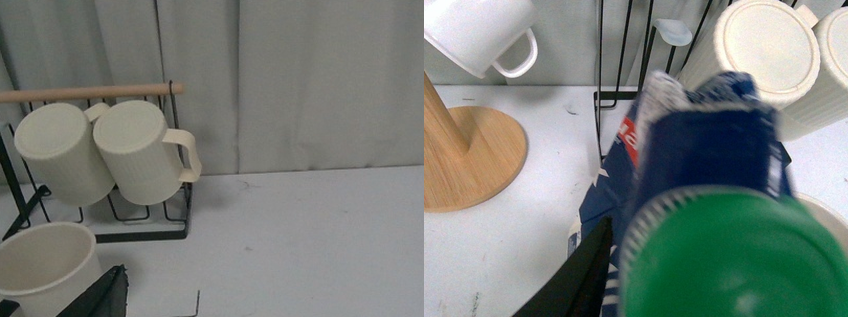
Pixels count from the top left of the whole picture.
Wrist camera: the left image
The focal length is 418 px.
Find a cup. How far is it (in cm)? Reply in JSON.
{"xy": [38, 270], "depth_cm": 40.7}
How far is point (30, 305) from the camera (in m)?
0.335
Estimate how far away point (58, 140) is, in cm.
41.5
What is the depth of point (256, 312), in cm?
41.9
